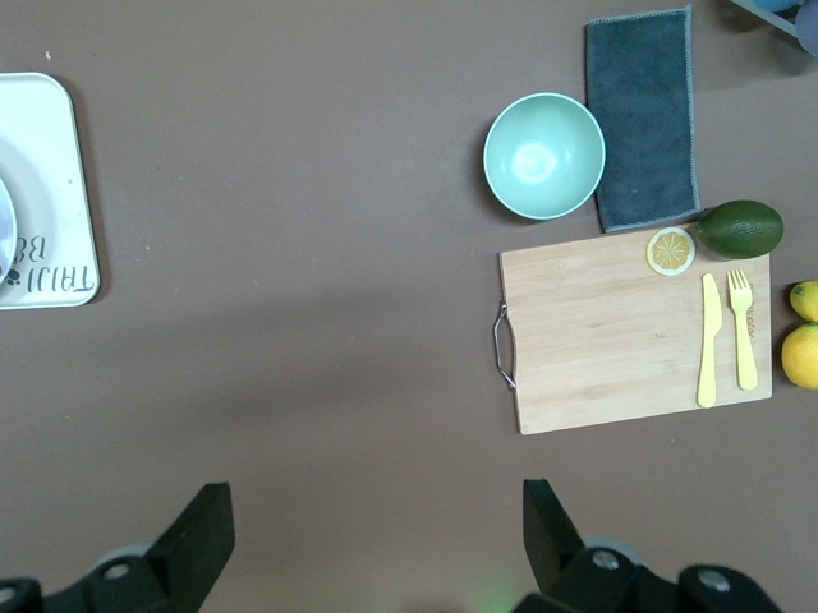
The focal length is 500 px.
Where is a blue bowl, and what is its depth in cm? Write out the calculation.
Pixel: (543, 153)
Edges: (544, 93), (544, 219)
Span in pixels = 219 - 93 = 126 px
Actual span ≈ 13.6 cm
Depth = focal length × actual span / span in pixels = 500 × 13.6 / 126 = 54.0 cm
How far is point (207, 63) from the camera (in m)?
0.560
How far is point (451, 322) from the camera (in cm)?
61.5
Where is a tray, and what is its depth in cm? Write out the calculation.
Pixel: (55, 273)
Edges: (49, 77), (49, 305)
Span in pixels = 305 - 77 = 228 px
Actual span ≈ 26.4 cm
Depth = focal length × actual span / span in pixels = 500 × 26.4 / 228 = 57.9 cm
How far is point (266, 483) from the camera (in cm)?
64.3
